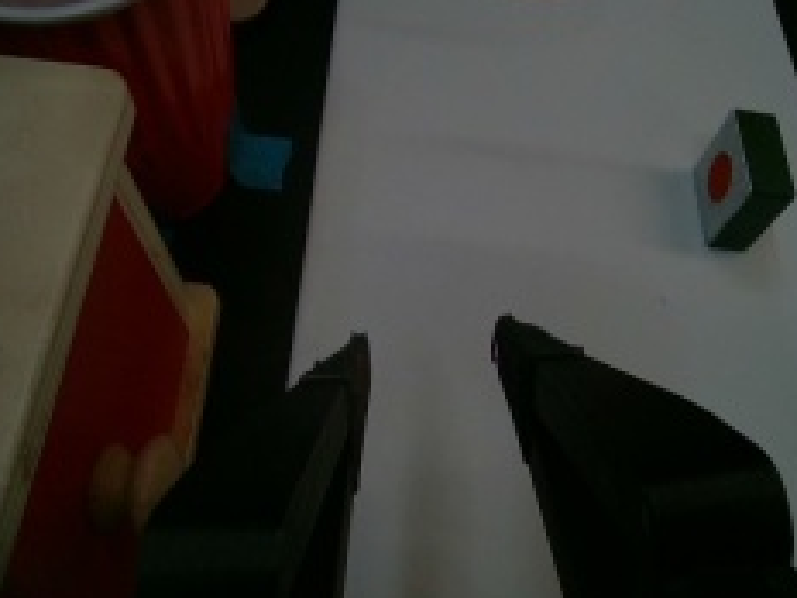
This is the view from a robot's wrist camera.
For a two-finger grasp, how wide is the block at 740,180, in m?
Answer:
0.040 metres
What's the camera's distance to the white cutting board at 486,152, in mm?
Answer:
I'd estimate 257 millimetres.
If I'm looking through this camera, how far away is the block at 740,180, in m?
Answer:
0.226 metres, roughly.
